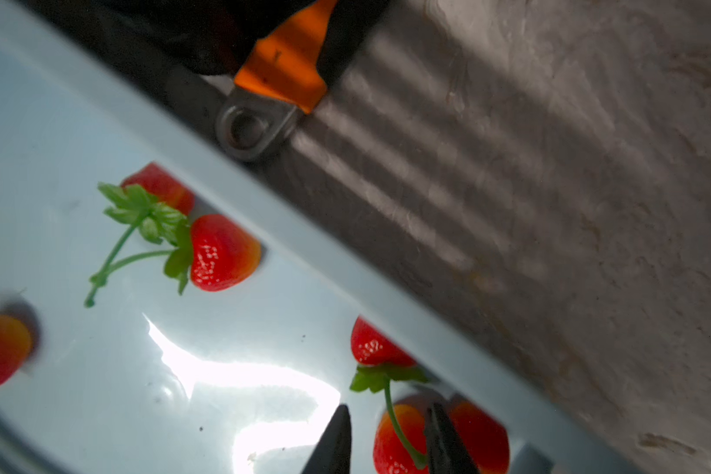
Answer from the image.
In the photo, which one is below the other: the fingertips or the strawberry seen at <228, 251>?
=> the fingertips
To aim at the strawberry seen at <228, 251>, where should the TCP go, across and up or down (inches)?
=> 2.4 inches left; 1.7 inches up
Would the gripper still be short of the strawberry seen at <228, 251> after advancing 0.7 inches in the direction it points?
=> yes
